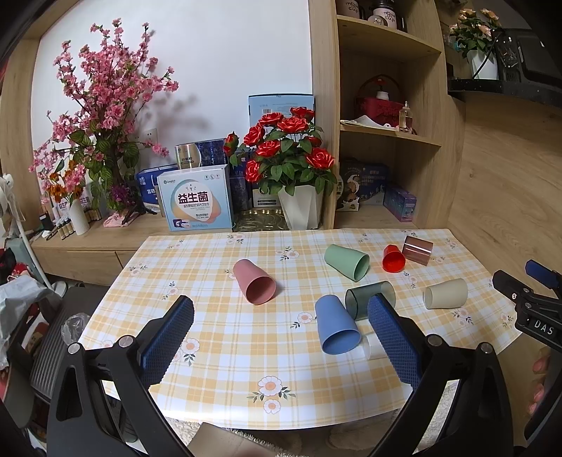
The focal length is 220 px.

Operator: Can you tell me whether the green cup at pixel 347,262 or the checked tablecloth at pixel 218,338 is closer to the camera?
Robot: the checked tablecloth
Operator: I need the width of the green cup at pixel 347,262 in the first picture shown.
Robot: 6.6 centimetres
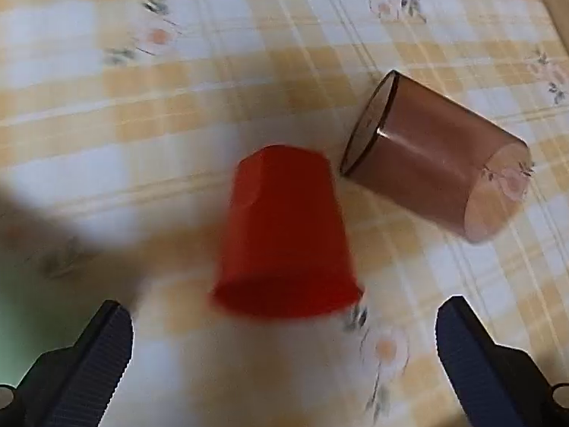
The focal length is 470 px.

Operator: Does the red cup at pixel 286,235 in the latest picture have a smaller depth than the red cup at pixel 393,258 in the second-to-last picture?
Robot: yes
